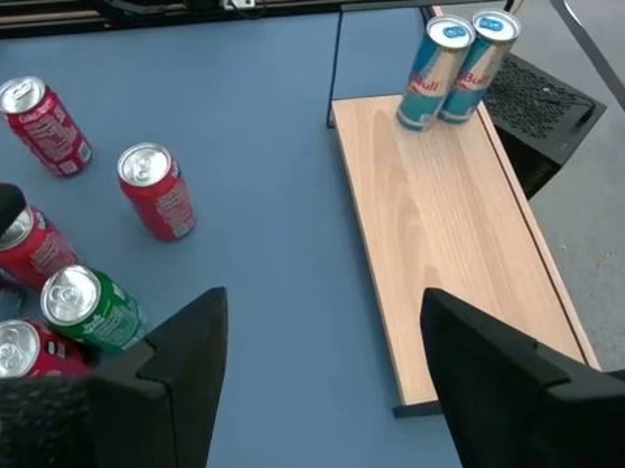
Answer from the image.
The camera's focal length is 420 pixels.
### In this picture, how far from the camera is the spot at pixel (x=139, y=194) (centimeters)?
42.2 centimeters

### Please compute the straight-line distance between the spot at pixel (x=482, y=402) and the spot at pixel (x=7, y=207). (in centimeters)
37.8 centimeters

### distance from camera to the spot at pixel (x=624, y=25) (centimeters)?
210.0 centimeters

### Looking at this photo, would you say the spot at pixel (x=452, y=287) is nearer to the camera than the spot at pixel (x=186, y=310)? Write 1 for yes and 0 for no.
0

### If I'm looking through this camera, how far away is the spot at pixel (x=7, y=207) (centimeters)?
32.8 centimeters

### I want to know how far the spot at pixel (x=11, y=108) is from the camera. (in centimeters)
44.3 centimeters

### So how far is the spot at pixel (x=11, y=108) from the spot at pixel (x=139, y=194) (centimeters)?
18.4 centimeters

